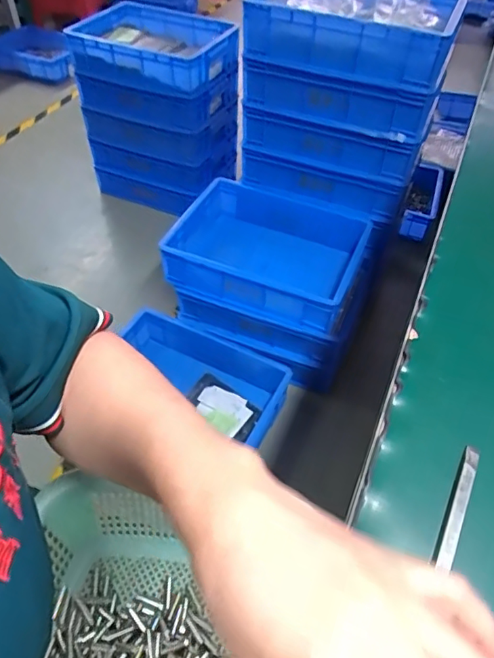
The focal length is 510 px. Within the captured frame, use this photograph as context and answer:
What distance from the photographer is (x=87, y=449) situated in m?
0.310

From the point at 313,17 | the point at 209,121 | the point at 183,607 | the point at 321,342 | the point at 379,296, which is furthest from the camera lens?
the point at 209,121

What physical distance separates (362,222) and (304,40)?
15.82 inches

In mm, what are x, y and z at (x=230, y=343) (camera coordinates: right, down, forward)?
(-38, 32, 1227)

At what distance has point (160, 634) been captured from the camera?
0.373m

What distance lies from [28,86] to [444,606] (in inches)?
100.06

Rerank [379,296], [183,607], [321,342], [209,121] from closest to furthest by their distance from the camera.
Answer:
[183,607], [321,342], [379,296], [209,121]

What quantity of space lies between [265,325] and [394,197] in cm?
40.1

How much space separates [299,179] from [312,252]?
0.183 meters

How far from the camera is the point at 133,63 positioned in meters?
1.329

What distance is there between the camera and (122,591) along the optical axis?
404mm

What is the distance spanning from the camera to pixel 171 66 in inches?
50.49

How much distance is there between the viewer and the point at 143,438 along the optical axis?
0.263 metres

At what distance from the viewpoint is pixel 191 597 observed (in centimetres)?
39.9

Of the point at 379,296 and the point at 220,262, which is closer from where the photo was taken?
the point at 220,262

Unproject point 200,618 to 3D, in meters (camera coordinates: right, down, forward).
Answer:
(-0.033, 0.211, 0.388)

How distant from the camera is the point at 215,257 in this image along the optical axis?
1.077 meters

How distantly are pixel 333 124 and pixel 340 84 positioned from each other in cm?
8.2

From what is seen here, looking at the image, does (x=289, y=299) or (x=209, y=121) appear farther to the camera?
(x=209, y=121)

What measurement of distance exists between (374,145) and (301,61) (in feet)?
0.739

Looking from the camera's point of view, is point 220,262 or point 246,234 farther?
point 246,234

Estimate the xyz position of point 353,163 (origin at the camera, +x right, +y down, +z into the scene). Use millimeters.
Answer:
(233, -364, 1096)

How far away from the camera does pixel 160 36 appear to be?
1.500 metres
